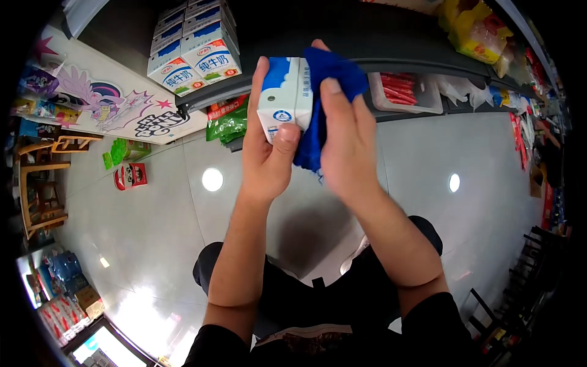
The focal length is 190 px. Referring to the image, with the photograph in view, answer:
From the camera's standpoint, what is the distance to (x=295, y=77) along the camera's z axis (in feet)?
0.450

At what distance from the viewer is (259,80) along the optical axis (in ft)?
0.458

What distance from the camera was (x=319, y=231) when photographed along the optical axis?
0.706m

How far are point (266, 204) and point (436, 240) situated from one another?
37.4cm

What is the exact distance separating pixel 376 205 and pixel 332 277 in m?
0.668

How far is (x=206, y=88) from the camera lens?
29.7 cm

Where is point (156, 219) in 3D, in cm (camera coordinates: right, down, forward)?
(-63.8, 19.7, 70.9)

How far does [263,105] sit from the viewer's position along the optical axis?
132mm

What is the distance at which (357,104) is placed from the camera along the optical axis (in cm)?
13.6

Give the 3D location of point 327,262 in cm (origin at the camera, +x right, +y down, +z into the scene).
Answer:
(14.8, 34.4, 70.1)

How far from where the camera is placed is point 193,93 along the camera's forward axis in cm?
29.7

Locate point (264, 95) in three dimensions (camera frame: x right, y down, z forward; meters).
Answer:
(-0.020, -0.064, 0.134)

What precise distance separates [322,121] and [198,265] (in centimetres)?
37.4

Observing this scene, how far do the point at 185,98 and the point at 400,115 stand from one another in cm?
60.8

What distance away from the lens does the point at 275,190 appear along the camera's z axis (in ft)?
0.647

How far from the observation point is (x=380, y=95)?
0.448 meters
